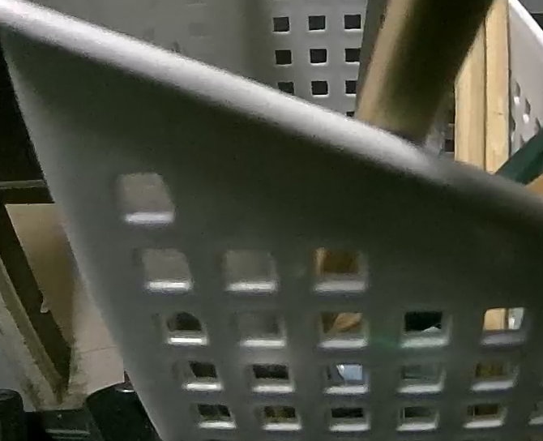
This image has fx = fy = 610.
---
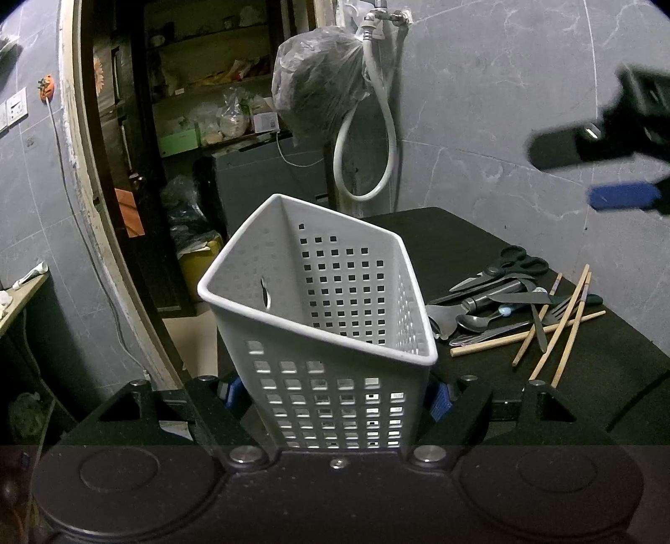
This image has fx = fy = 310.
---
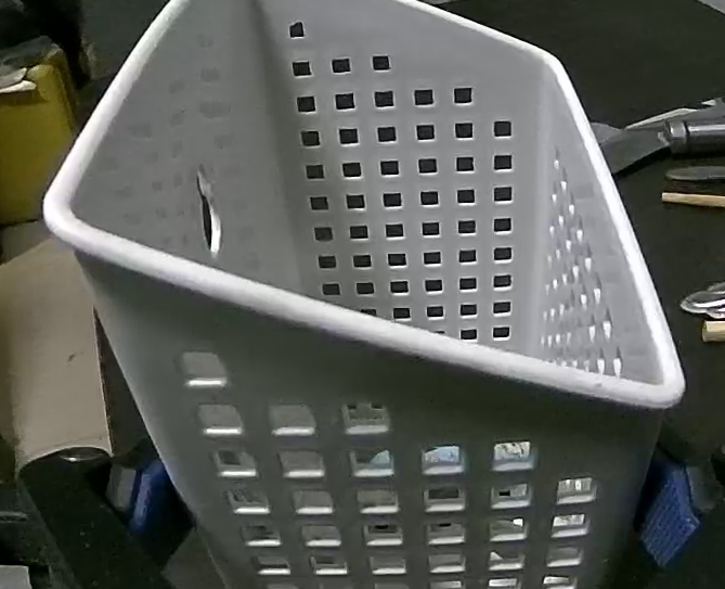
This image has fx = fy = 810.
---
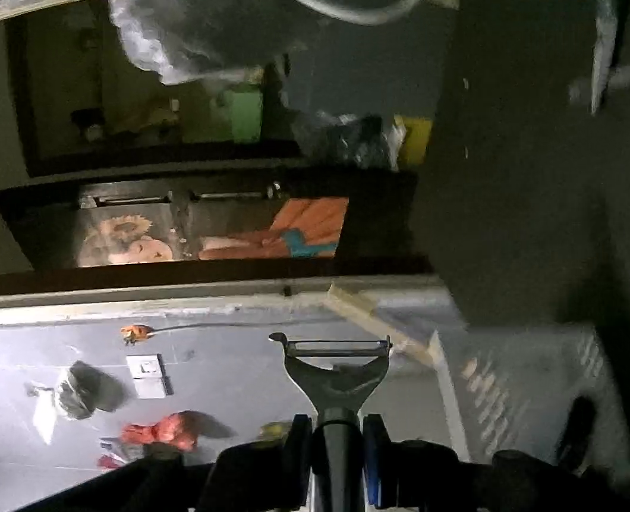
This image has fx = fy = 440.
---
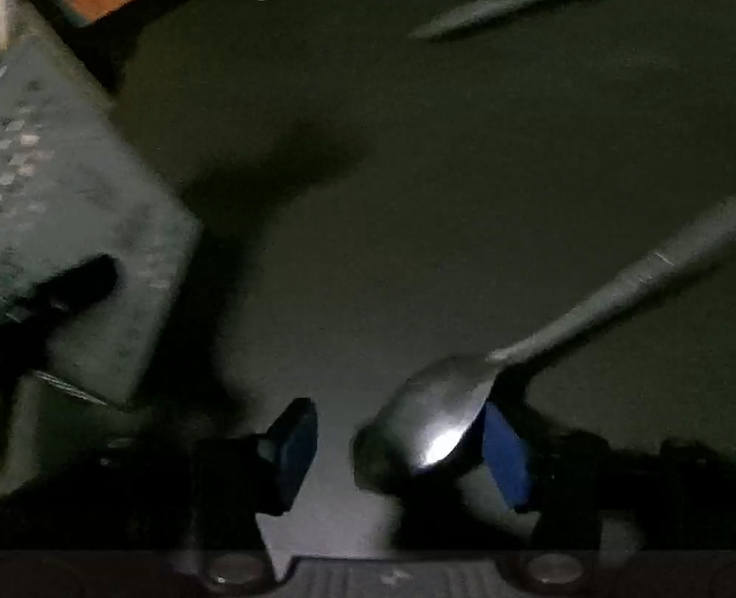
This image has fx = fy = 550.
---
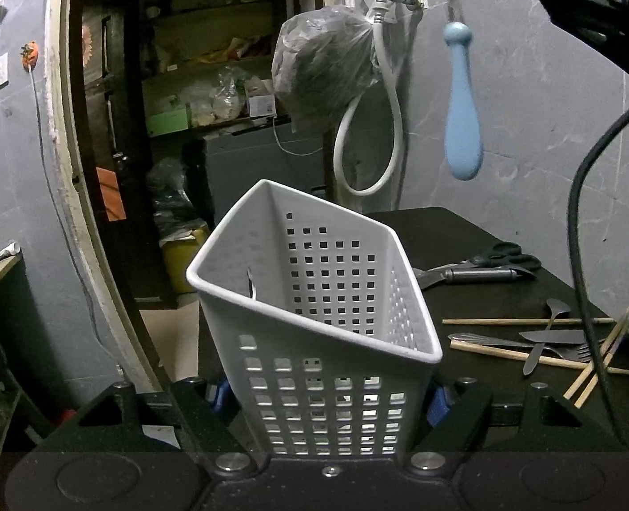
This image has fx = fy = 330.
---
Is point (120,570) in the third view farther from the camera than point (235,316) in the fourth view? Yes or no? No
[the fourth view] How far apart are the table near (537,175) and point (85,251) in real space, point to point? 1886 mm
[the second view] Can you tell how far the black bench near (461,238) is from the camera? 517 mm
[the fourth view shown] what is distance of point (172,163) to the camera 1777 mm
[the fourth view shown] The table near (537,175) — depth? 328 mm
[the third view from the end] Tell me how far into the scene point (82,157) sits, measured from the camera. 1866 mm
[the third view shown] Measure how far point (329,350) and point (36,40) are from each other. 1674 mm
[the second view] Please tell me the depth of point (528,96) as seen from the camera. 333 mm
